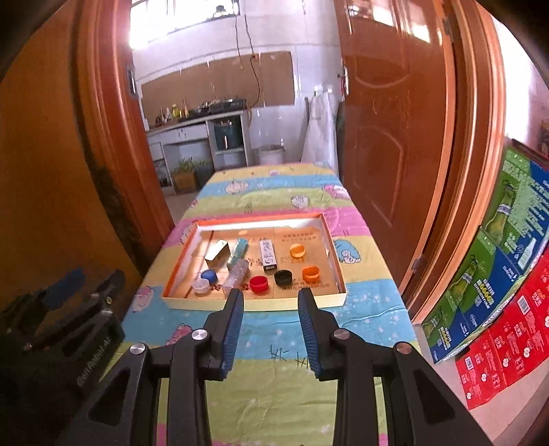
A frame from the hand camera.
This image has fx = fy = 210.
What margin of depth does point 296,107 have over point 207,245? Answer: About 151.3 cm further away.
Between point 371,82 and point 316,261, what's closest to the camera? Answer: Point 316,261, it seems.
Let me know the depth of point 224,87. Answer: 181.2 cm or so.
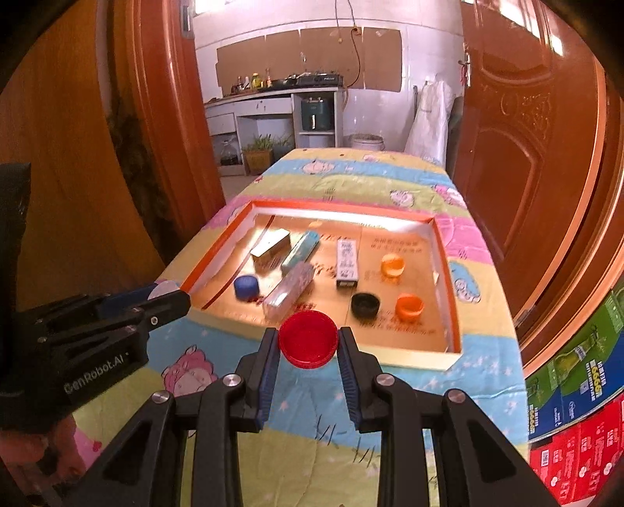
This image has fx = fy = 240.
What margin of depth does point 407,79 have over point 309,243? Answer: About 113.8 cm further away.
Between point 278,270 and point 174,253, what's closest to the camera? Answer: Point 278,270, it seems.
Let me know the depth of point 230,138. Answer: 186.6 cm or so.
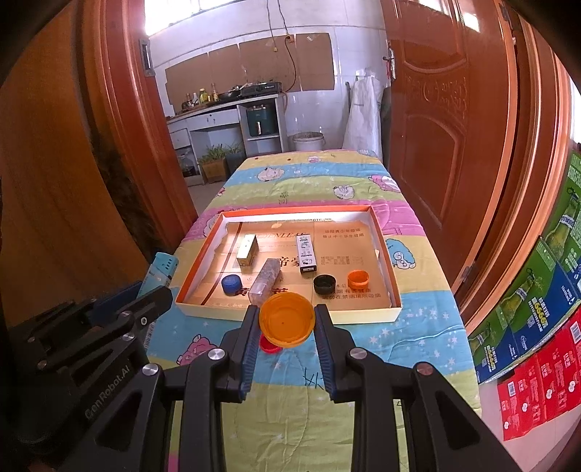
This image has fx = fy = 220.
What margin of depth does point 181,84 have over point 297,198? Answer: About 119.8 cm further away.
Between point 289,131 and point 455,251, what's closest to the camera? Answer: Point 455,251, it seems.
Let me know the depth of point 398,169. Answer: 106.0 cm or so.
